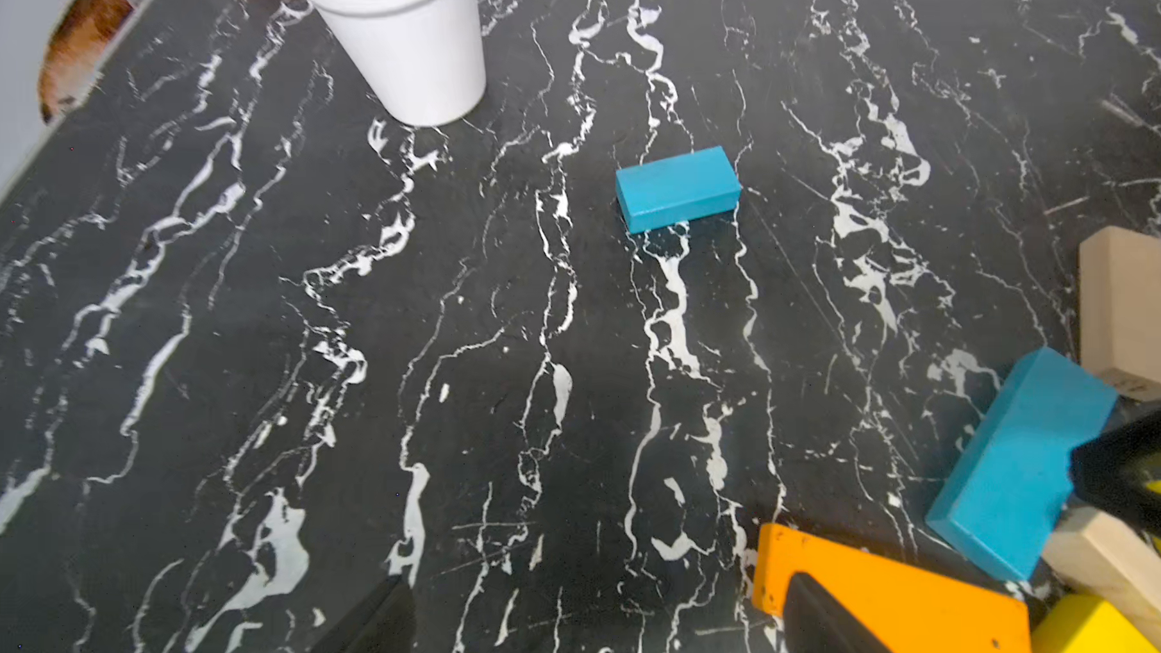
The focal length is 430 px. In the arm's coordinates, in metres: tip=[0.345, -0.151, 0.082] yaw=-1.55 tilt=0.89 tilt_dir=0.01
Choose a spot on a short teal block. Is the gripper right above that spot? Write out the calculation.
Short teal block: pixel (994, 514)
Where the gripper would land: (597, 581)
Offset right in the picture ≈ 0.140 m
Offset up in the picture ≈ 0.019 m
Picture right, in the arm's axes = (cos(yaw), sin(yaw)) = (cos(-1.55), sin(-1.55)) = (0.021, -1.000)
Picture up, in the arm's axes = (-sin(yaw), cos(yaw)) = (1.000, 0.021)
Move = offset right × picture right + offset up × picture up = 0.140 × (0.021, -1.000) + 0.019 × (1.000, 0.021) = (0.022, -0.140) m
New position = tip + move = (0.345, -0.151) + (0.022, -0.140) = (0.367, -0.291) m
Distance to move = √(0.022² + (-0.140)²) = 0.142 m
Lined up (within 0.02 m)? 0.142 ≥ 0.02, so no
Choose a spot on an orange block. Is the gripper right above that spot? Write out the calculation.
Orange block: pixel (952, 626)
Where the gripper would land: (597, 581)
Offset right in the picture ≈ 0.117 m
Offset up in the picture ≈ -0.012 m
Picture right, in the arm's axes = (cos(yaw), sin(yaw)) = (cos(-1.55), sin(-1.55)) = (0.021, -1.000)
Picture up, in the arm's axes = (-sin(yaw), cos(yaw)) = (1.000, 0.021)
Move = offset right × picture right + offset up × picture up = 0.117 × (0.021, -1.000) + (-0.012) × (1.000, 0.021) = (-0.010, -0.117) m
New position = tip + move = (0.345, -0.151) + (-0.010, -0.117) = (0.335, -0.268) m
Distance to move = √((-0.010)² + (-0.117)²) = 0.117 m
Lined up (within 0.02 m)? 0.117 ≥ 0.02, so no
